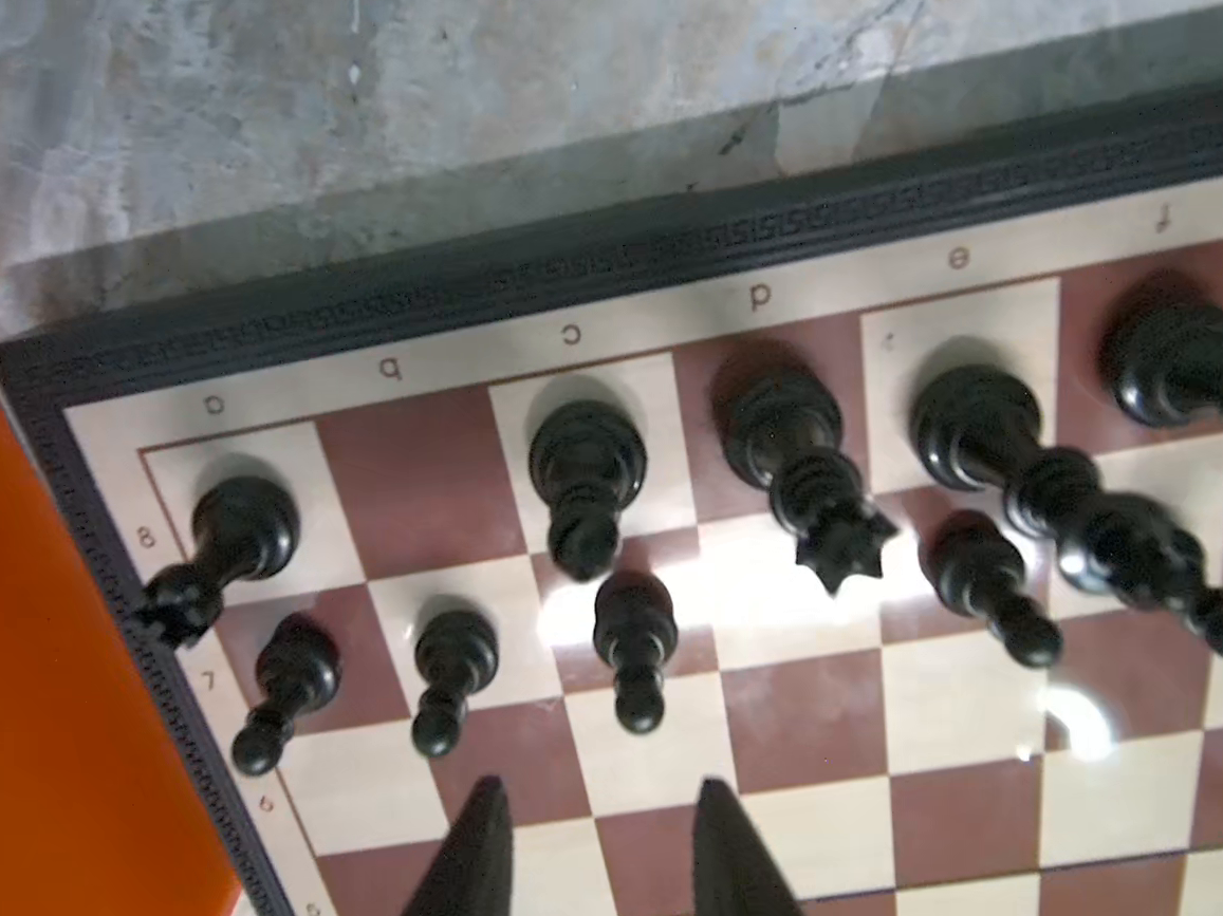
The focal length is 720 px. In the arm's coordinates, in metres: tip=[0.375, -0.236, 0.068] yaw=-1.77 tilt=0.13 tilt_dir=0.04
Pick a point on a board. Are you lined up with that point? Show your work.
Board: at (1026, 848)
Where the gripper would land: (598, 641)
Offset right in the image ~ 0.092 m
Offset up in the image ~ -0.057 m
Image right, in the arm's axes = (cos(yaw), sin(yaw)) = (cos(-1.77), sin(-1.77)) = (-0.198, -0.980)
Image up, in the arm's axes = (-sin(yaw), cos(yaw)) = (0.980, -0.198)
Move = offset right * image right + offset up * image up = 0.092 * (-0.198, -0.980) + (-0.057) * (0.980, -0.198) = (-0.074, -0.079) m
New position = tip + move = (0.375, -0.236) + (-0.074, -0.079) = (0.301, -0.315) m
Length of the move = sqrt((-0.074)**2 + (-0.079)**2) = 0.108 m
Lined up (within 0.02 m)? 0.108 >= 0.02, so no
